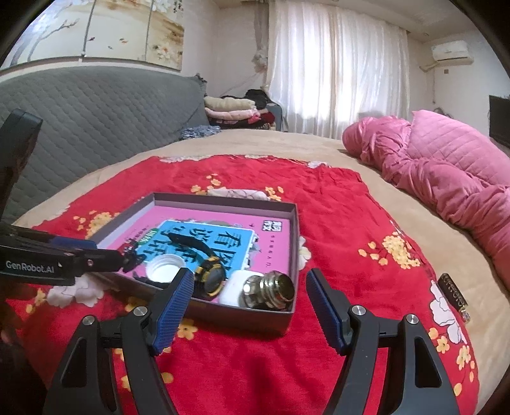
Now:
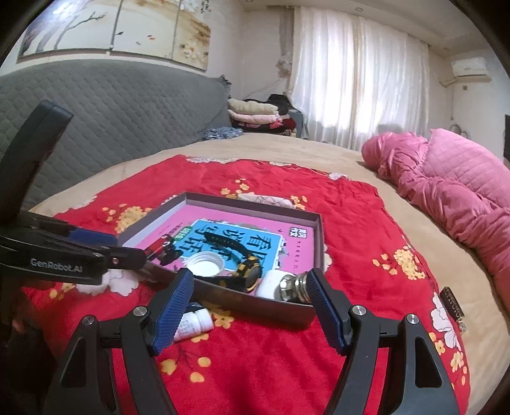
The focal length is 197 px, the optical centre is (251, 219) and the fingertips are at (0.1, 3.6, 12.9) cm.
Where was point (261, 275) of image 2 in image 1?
[226, 277]
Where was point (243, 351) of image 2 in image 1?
[208, 365]
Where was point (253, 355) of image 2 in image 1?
[219, 369]
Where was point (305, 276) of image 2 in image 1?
[274, 276]
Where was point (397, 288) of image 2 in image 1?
[388, 279]
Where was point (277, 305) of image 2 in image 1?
[244, 313]
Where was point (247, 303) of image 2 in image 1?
[212, 310]
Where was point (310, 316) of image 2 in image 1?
[285, 323]
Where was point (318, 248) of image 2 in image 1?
[294, 241]
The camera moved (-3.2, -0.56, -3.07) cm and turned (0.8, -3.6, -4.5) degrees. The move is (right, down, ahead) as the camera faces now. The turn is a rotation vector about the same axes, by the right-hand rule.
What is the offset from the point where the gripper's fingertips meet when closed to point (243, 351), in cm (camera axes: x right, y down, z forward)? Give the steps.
In image 1: (208, 365)
Lens distortion: too large to triangulate
Estimated depth: about 16.7 cm
Right of the camera: about -0.8 cm
Down from the camera: about 13.4 cm
From the fingertips = (right, down, depth) - fingertips = (-0.8, 13.4, 16.7) - (0.1, 3.6, 12.9) = (-0.9, 9.8, 3.8) cm
Between the fingers? no
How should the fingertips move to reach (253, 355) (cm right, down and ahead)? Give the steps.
In image 1: (219, 369)
Lens distortion: too large to triangulate
Estimated depth: about 16.4 cm
Right of the camera: about 0.2 cm
Down from the camera: about 13.7 cm
From the fingertips = (right, down, depth) - fingertips = (0.2, 13.7, 16.4) - (0.1, 3.6, 12.9) = (0.1, 10.1, 3.5) cm
Between the fingers? no
